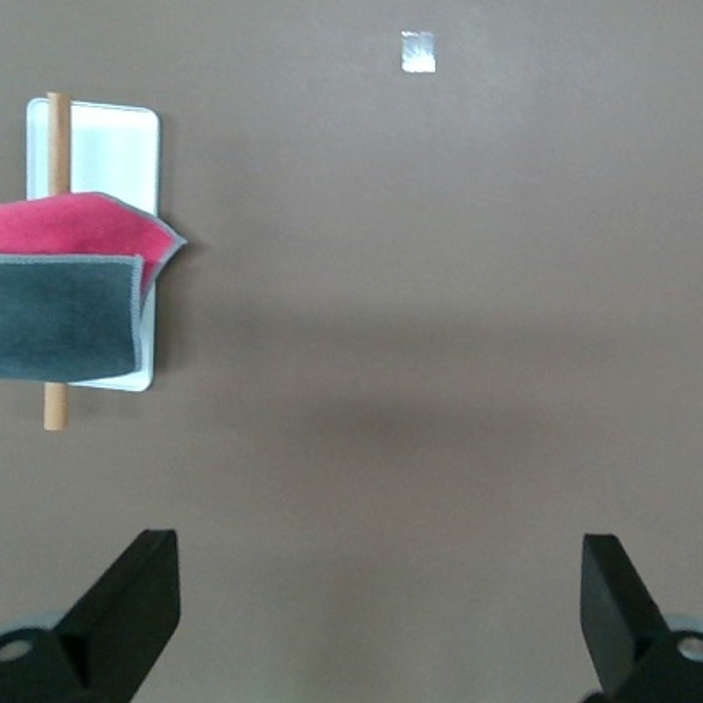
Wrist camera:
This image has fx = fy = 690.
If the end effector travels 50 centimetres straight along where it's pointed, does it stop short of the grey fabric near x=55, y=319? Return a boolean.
false
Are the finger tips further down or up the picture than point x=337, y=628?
up
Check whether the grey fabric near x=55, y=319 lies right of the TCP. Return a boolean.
false
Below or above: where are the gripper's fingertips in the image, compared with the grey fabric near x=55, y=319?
below
